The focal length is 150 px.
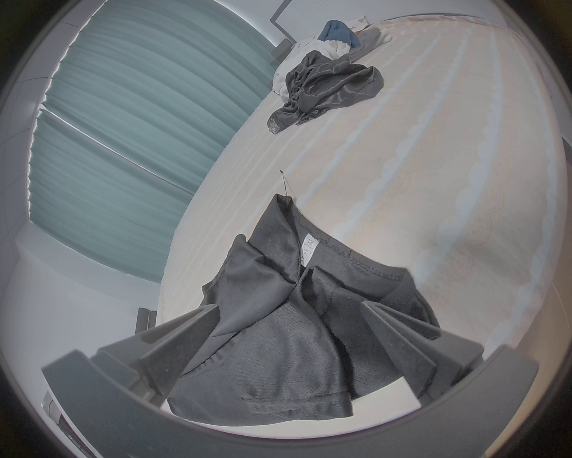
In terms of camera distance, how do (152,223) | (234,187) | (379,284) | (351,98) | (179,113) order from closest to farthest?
(379,284) < (351,98) < (234,187) < (179,113) < (152,223)

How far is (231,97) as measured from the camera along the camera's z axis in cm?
113.5

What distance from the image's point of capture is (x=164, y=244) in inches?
65.99

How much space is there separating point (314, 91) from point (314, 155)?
0.165 m

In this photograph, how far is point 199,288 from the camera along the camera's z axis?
0.333 meters

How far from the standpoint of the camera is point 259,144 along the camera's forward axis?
44.5cm

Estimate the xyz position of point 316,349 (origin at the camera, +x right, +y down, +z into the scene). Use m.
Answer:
(0.023, 0.089, 0.097)

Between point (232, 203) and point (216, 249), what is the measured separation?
126mm

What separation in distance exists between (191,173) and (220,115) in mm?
658

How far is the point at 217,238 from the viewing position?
1.200 feet

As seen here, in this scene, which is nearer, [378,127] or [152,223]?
[378,127]

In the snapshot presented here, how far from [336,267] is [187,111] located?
1724 mm

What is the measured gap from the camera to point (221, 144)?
4.472 ft

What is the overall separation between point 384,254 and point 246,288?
156 millimetres

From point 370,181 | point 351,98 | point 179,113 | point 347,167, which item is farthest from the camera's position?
point 179,113

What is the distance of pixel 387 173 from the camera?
0.131 meters

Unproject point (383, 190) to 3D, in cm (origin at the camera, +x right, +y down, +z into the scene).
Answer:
(9.2, -3.7, 12.9)

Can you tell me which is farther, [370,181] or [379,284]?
[370,181]

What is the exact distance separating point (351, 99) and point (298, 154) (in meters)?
0.138

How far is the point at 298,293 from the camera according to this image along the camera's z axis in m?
0.128

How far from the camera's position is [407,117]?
13.0 centimetres

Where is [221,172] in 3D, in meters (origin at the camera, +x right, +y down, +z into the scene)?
(-0.317, -0.283, 0.703)

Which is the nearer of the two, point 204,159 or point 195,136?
point 195,136
